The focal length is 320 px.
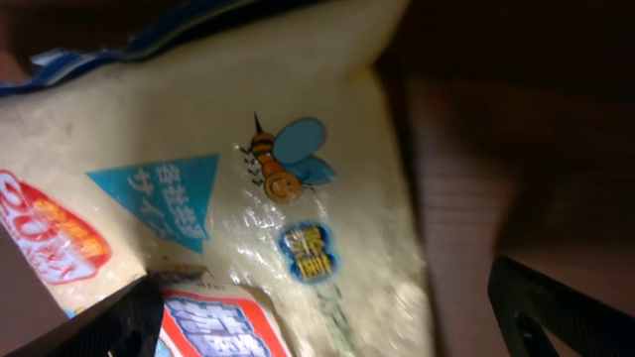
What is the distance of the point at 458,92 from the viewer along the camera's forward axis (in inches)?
3.19

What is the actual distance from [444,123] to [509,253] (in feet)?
0.153

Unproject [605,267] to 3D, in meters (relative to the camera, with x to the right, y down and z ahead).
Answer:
(0.085, 0.026, 0.093)

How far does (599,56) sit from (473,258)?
0.202ft

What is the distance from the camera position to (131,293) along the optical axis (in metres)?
0.080

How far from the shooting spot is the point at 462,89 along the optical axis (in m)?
0.081

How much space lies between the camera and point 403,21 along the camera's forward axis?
7.6 cm

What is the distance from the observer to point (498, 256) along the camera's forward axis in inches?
3.83

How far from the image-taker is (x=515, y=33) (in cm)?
7.3

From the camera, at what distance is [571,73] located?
0.074 metres

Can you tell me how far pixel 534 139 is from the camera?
82 mm

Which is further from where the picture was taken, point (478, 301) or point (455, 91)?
point (478, 301)

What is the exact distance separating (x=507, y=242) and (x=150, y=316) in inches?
4.15

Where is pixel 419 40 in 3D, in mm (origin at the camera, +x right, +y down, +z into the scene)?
(25, -33, 78)

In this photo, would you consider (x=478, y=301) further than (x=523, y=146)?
Yes

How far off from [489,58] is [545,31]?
1.2 centimetres

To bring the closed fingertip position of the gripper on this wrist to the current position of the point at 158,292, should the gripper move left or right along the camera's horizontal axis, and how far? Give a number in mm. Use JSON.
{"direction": "left", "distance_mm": 46}

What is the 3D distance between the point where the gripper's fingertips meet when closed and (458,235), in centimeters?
4.8

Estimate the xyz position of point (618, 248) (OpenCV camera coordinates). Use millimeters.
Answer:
(86, 20, 90)

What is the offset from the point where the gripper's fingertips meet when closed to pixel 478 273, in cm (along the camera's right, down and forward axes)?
(5.3, -0.4, 0.8)

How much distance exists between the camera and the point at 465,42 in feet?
0.249

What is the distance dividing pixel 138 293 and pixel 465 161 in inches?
3.70

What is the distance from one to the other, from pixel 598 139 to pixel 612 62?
1.8 centimetres

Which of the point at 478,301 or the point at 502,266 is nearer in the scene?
the point at 502,266
